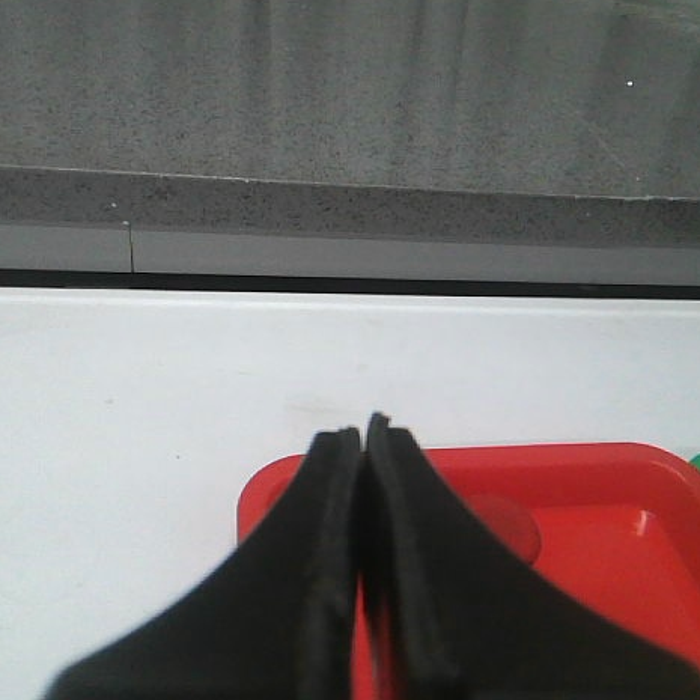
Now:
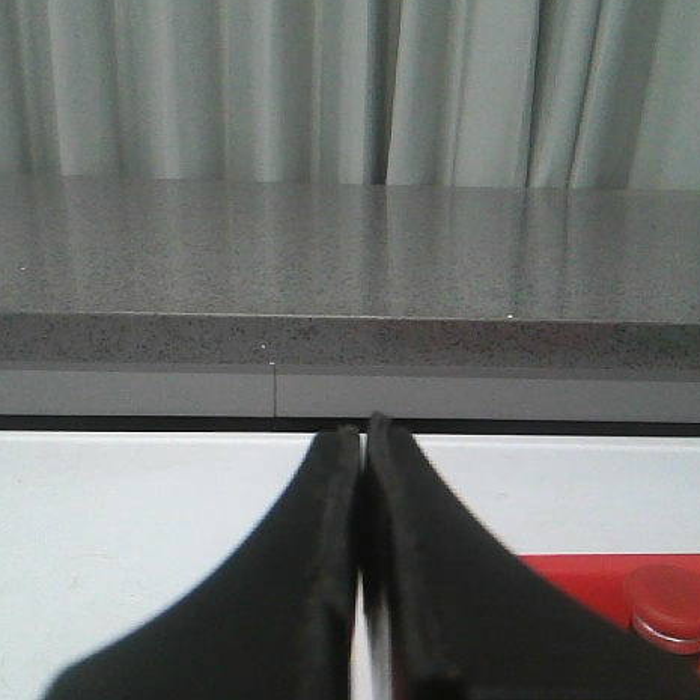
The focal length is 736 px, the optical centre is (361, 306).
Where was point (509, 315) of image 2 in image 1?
[384, 181]
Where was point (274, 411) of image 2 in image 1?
[130, 268]
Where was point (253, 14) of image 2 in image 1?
out of view
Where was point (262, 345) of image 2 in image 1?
[113, 204]
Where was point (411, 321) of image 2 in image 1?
[279, 184]
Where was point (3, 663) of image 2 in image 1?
out of view
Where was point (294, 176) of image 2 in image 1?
out of view
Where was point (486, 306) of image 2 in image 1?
[361, 165]
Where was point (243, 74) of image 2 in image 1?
out of view
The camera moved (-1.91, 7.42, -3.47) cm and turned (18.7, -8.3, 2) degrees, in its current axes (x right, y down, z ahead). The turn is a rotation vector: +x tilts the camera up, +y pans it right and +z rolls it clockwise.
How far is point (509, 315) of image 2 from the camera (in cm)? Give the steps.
Same point in image 1: (384, 181)
Lens distortion: small
With the camera's turn undone = (384, 181) rotated by (-18.7, 8.3, -2) degrees = (493, 421)
Disparity in y = 421 - 315 = 106 px
Pixels from centre = 421 - 306 = 115 px
Depth = (focal length × move down - pixels from centre × move ahead) / disparity = (736 × 7.42 - 115 × (-3.47)) / 106 = (5461.12 - (-399.05)) / 106 = 5860.17 / 106 = 55.3 cm
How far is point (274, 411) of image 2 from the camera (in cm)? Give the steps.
Same point in image 1: (130, 268)
Lens distortion: small
With the camera's turn undone = (130, 268) rotated by (-18.7, 8.3, -2) degrees = (240, 517)
Disparity in y = 517 - 411 = 106 px
Pixels from centre = 517 - 306 = 211 px
Depth = (focal length × move down - pixels from centre × move ahead) / disparity = (736 × 7.42 - 211 × (-3.47)) / 106 = (5461.12 - (-732.17)) / 106 = 6193.29 / 106 = 58.4 cm
